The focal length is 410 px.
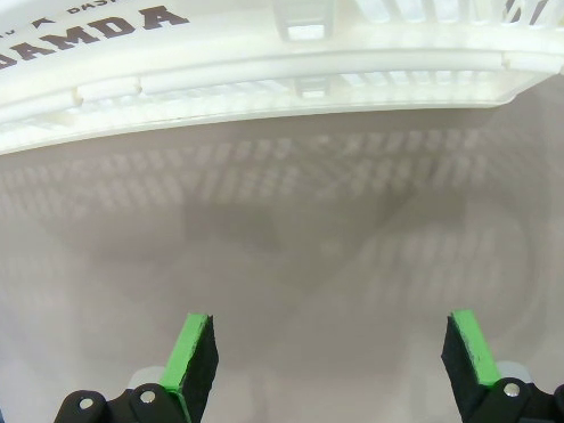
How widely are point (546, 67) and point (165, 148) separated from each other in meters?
0.197

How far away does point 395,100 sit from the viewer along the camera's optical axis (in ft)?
0.660

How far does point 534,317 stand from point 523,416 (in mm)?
165

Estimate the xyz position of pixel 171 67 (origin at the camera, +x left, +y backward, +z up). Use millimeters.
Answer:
(37, -129, 48)

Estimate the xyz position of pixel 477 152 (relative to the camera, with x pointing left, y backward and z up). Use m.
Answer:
(-0.110, -0.213, 0.033)

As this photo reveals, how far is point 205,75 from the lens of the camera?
13.5 cm

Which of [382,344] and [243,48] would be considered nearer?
[243,48]

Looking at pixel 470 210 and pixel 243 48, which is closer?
pixel 243 48

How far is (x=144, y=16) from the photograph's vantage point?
103 mm

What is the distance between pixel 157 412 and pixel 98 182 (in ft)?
0.597

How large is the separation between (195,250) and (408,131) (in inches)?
5.38

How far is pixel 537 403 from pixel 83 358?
0.260 meters

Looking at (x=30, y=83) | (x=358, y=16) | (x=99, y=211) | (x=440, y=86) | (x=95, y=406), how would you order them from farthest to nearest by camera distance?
1. (x=99, y=211)
2. (x=440, y=86)
3. (x=30, y=83)
4. (x=358, y=16)
5. (x=95, y=406)

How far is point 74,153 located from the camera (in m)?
0.238

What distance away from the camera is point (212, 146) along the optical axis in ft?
0.749

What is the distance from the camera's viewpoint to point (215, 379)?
23.4 centimetres

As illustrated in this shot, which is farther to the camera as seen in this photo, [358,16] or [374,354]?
[374,354]

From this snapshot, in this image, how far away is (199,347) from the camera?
0.399ft

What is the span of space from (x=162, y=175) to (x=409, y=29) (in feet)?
0.535

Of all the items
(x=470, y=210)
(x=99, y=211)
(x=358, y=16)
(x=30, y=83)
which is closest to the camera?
(x=358, y=16)

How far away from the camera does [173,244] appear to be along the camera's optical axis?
0.233m

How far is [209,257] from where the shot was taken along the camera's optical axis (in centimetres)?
23.1

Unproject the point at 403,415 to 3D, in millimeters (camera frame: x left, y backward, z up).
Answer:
(-73, -224, -125)
